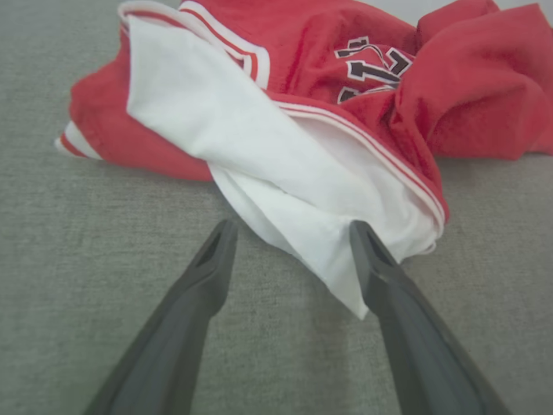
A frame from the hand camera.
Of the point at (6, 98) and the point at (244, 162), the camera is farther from the point at (6, 98).
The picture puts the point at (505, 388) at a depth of 0.110 m.
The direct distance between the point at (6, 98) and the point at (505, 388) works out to 0.268 m.
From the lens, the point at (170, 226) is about 0.114 m away.
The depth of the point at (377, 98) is 0.133 m.
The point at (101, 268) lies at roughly 0.100 m from the camera.
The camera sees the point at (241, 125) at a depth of 0.110 m.
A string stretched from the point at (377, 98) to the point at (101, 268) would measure 0.137 m.
